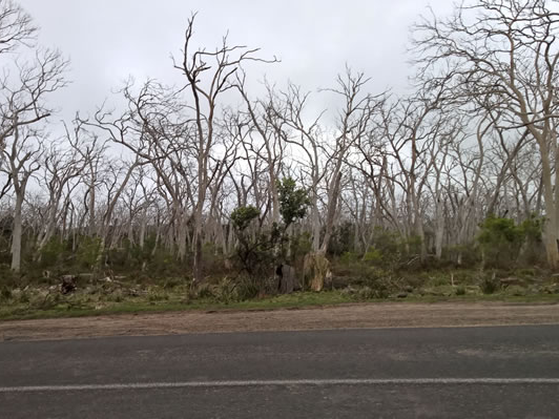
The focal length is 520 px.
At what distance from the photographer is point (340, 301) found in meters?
13.5

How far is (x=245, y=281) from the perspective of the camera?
51.9ft

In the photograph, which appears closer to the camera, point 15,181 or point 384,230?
point 15,181

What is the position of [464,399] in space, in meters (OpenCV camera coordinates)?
(1.73, 1.78, 4.76)

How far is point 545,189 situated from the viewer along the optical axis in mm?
23538

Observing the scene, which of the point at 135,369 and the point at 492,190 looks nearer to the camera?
the point at 135,369

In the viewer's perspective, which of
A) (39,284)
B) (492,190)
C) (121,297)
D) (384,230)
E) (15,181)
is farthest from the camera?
(492,190)

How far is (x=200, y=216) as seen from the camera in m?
20.4

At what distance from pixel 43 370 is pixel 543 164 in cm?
2298

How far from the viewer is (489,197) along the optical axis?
52.7m

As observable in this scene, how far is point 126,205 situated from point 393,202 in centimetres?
2896

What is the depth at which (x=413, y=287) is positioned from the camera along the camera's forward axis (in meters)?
17.6

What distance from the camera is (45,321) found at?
11.3 m

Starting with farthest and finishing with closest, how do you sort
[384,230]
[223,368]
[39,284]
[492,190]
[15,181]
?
[492,190] → [384,230] → [15,181] → [39,284] → [223,368]

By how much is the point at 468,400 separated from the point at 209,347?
4.15 m

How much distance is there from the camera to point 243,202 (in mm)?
41964

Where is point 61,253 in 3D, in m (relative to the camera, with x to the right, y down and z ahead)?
(-11.96, 2.43, 29.06)

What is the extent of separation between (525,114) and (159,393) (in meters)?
18.7

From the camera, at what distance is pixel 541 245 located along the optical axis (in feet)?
102

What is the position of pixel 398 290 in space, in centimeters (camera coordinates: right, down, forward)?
(368, 250, 1582)

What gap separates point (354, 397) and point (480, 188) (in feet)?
169

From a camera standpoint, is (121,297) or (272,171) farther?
(272,171)

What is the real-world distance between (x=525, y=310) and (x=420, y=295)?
15.7ft
